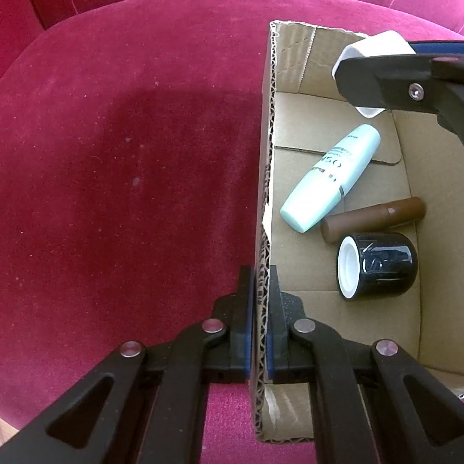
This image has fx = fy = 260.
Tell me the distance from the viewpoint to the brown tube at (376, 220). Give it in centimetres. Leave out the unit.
14.6
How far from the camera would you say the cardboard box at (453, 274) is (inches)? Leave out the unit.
4.6
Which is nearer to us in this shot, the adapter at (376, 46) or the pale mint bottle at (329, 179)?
adapter
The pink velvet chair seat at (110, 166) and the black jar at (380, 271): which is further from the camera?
pink velvet chair seat
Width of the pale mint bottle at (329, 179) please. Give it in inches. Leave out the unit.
1.0
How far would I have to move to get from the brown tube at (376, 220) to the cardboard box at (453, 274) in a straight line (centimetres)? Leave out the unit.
6.0
